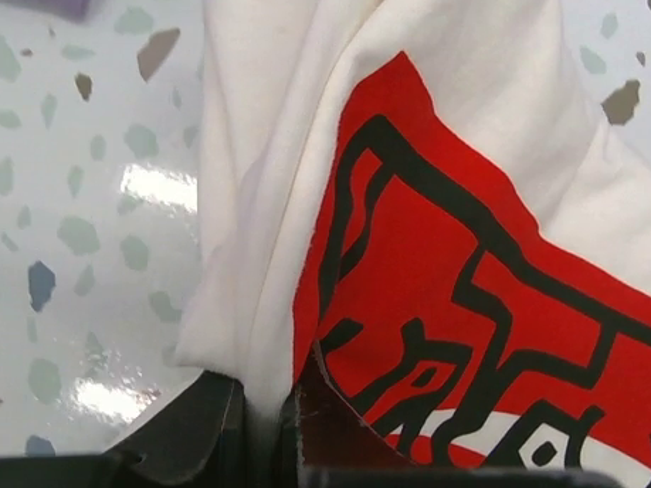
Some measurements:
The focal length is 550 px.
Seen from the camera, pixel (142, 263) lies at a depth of 9.5 inches.
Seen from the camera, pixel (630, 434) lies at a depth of 8.8 inches.
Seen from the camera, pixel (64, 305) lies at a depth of 9.4 inches.
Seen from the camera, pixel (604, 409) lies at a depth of 8.9 inches.
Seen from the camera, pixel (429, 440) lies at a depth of 8.6 inches.
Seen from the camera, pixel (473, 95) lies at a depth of 7.7 inches.
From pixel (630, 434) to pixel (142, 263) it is 8.5 inches.
